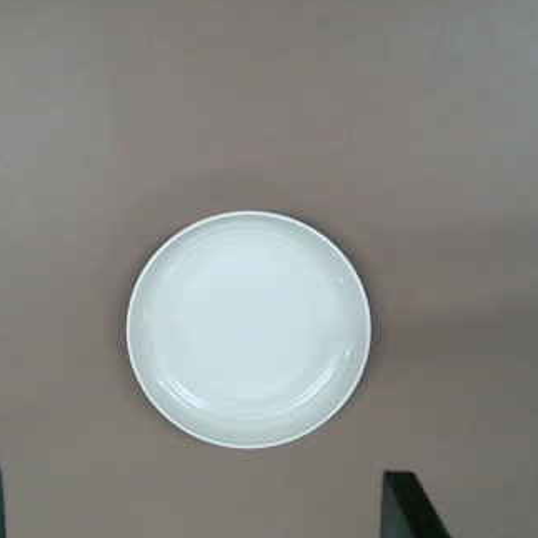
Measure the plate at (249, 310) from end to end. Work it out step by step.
Physical size ≈ 19.8 cm
Opposite edges: (127, 329), (370, 329)
Size in the image = 370 − 127 = 243 px
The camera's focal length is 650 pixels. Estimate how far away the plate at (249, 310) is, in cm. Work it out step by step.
Distance = focal length × physical size ÷ size in the image = 650 × 19.8 ÷ 243 = 53.0 cm
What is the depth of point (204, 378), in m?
0.547
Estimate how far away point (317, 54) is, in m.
0.514
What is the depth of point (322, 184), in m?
0.529
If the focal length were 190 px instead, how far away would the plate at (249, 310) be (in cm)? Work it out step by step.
Distance = focal length × physical size ÷ size in the image = 190 × 19.8 ÷ 243 = 15.5 cm
